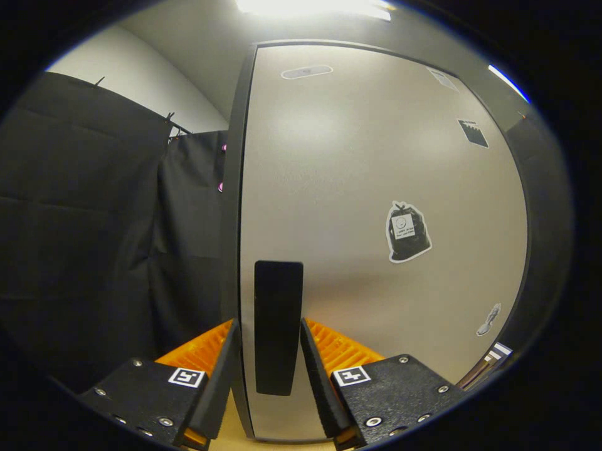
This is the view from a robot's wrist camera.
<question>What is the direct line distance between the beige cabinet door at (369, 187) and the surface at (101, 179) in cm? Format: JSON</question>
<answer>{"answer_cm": 105.8}</answer>
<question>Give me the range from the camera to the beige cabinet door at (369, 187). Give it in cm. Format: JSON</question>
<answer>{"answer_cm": 17.4}</answer>
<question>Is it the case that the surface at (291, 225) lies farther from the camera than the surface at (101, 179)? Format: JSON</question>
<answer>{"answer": false}</answer>
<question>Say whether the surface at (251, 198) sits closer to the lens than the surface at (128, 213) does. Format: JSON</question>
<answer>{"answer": true}</answer>
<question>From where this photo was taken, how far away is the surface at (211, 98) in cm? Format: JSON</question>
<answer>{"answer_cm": 200.4}</answer>
